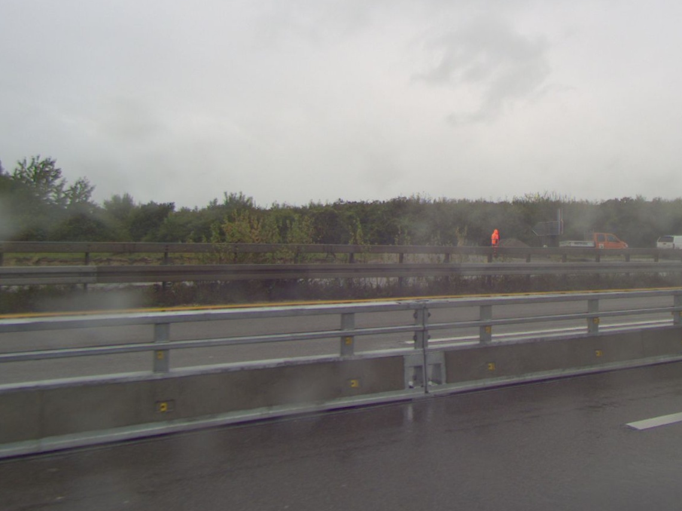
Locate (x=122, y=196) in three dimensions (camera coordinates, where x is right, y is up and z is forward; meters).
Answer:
(-28.41, 7.55, 81.65)

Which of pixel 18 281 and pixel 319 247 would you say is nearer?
pixel 18 281

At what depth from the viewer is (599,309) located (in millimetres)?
6343

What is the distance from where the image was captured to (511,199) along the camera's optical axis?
60.3 meters

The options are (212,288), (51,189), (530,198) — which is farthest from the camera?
(530,198)

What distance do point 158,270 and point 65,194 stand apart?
42.8 metres

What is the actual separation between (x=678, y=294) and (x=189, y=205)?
65.9m

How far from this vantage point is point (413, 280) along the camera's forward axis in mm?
14376

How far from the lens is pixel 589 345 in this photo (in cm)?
627

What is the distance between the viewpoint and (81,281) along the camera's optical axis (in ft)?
40.2

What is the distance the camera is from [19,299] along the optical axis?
11.1 metres

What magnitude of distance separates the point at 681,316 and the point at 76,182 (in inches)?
2022

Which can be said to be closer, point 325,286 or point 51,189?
point 325,286

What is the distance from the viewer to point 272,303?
1120cm

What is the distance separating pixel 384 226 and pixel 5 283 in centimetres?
4881

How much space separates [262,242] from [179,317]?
3.65m

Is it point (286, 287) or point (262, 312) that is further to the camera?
point (286, 287)

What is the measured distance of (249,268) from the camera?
1255cm

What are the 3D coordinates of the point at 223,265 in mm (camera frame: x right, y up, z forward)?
(-2311, -183, 12190)

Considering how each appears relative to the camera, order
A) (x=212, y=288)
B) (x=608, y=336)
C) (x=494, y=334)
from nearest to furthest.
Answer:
(x=494, y=334) < (x=608, y=336) < (x=212, y=288)

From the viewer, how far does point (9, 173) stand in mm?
48739

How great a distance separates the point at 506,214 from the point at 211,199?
114ft

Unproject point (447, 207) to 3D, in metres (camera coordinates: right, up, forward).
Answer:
(10.89, 4.76, 58.95)
